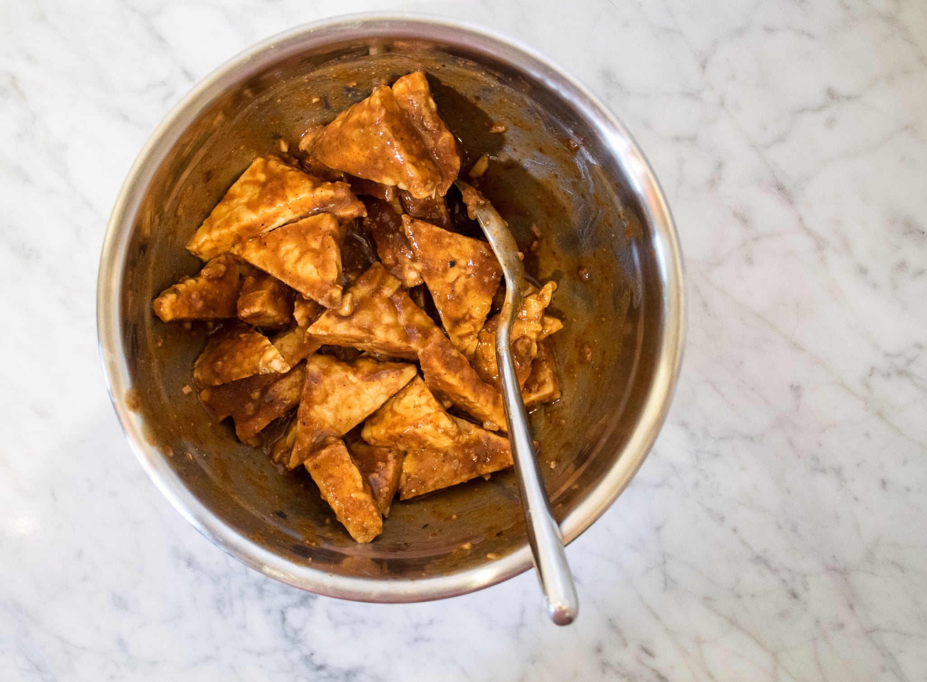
| length estimate for the marinated tempeh triangle at pixel (269, 205) | 7 centimetres |
| the bowl rim_width | 22 centimetres |
| depth of the bowl rim | 27 centimetres |
| the marinated tempeh triangle at pixel (269, 205) depth (from camera) | 30 centimetres |
